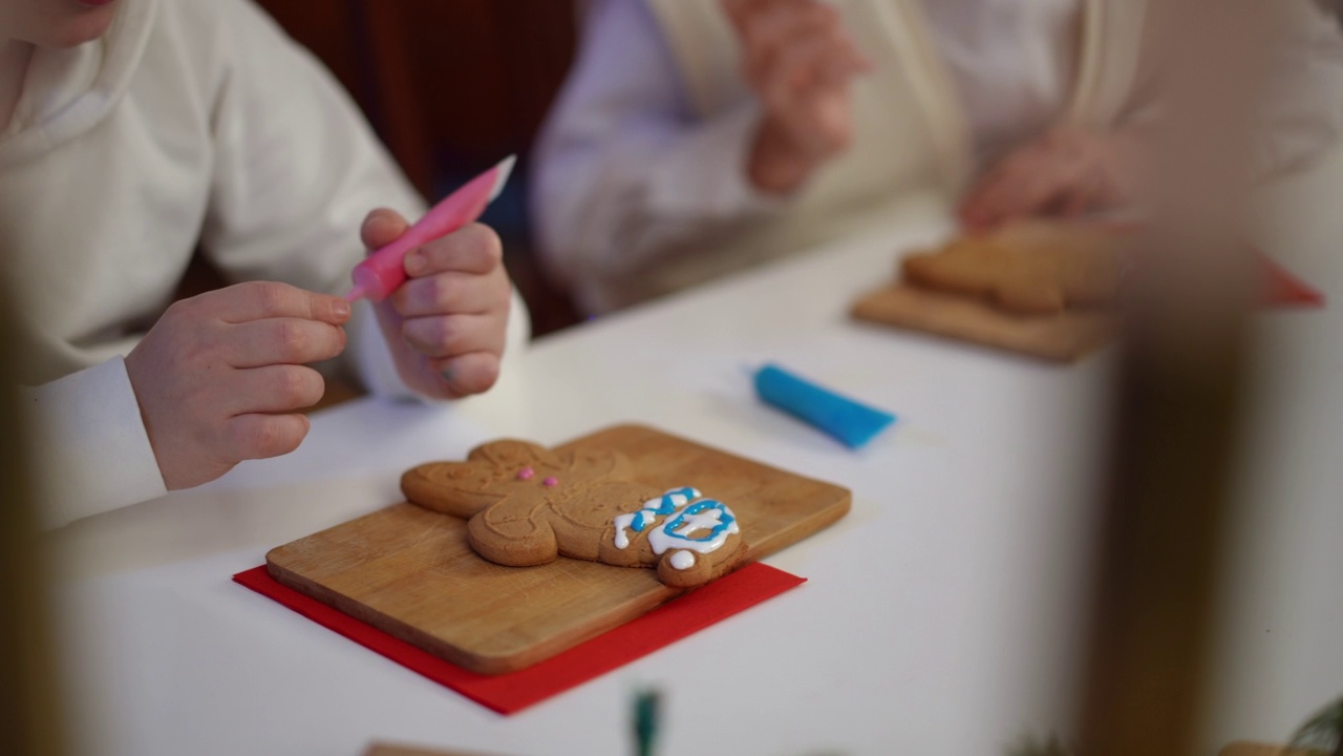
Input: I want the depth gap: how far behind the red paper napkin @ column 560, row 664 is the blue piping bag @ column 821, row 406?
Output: around 0.199 m
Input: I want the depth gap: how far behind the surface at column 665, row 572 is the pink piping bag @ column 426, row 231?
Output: around 0.112 m
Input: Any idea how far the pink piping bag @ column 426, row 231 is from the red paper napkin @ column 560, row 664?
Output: around 0.213 m
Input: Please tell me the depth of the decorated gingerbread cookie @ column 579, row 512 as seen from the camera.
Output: around 0.648 m
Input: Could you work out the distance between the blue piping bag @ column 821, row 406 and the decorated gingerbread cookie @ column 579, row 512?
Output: around 0.172 m
